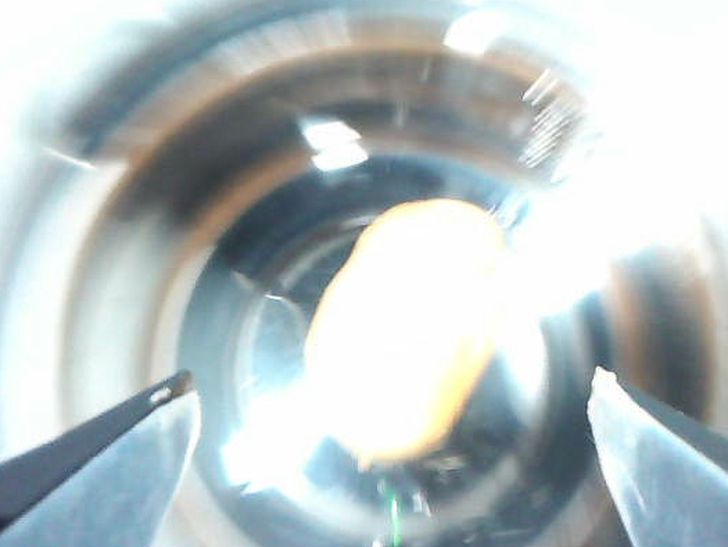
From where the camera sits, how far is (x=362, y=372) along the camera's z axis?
204 millimetres

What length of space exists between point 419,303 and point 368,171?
0.080 meters

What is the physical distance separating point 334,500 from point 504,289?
117 mm

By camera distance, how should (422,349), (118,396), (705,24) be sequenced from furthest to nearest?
1. (705,24)
2. (118,396)
3. (422,349)

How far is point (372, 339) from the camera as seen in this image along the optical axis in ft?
0.665

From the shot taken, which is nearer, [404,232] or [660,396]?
[404,232]

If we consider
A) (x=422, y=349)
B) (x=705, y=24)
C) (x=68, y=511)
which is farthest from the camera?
(x=705, y=24)

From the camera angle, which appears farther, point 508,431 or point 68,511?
point 508,431

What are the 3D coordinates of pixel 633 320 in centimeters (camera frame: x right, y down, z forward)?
(10.9, 1.9, 24.9)

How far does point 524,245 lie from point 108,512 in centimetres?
20.6

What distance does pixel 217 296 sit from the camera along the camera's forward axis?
265mm

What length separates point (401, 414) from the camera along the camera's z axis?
203 mm

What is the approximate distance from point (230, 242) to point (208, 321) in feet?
0.111

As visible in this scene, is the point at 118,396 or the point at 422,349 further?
the point at 118,396

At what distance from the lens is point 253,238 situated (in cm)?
26.6

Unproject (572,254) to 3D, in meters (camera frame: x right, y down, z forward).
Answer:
(0.087, -0.008, 0.257)

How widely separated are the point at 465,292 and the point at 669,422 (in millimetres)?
101

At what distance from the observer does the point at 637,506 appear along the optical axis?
0.337ft

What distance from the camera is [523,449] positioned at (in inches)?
10.12

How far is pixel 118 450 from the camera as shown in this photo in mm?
97

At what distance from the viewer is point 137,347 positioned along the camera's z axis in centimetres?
24.9

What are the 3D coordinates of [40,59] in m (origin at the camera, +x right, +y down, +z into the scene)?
(-0.163, -0.109, 0.325)
